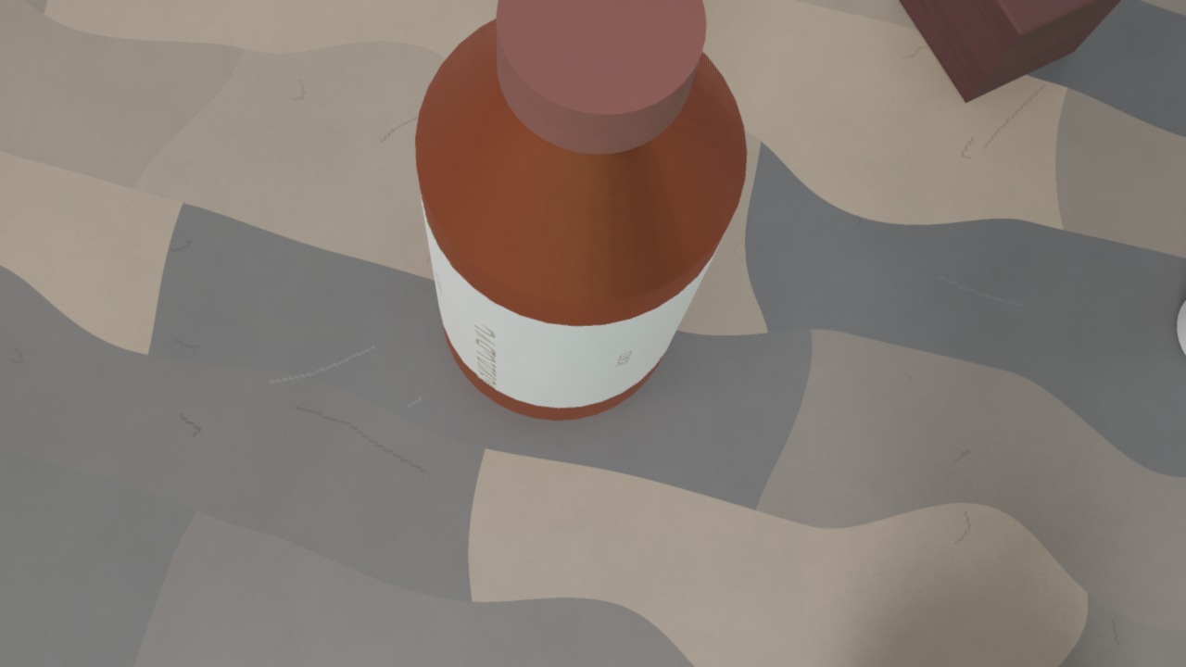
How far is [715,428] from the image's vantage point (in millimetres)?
293

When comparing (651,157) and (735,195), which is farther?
(735,195)

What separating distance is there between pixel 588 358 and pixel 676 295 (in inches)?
1.07

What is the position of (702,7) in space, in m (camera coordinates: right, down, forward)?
(0.016, -0.047, 0.170)

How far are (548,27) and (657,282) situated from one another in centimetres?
5.1

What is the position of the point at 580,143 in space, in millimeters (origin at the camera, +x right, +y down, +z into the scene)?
(-2, -28, 173)

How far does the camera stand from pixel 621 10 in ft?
0.55

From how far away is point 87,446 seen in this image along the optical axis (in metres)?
0.28

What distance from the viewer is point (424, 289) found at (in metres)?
0.30

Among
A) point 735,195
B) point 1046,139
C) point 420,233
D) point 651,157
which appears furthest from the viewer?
point 1046,139

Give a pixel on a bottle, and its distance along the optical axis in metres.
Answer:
[574,195], 0.184 metres

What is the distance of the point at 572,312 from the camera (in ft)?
0.67

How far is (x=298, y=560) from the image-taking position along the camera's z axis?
27.7 cm

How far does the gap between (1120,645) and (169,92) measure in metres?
0.28

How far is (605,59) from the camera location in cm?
16.6

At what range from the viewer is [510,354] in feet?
0.79

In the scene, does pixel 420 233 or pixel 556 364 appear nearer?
pixel 556 364

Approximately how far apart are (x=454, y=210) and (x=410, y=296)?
102 millimetres
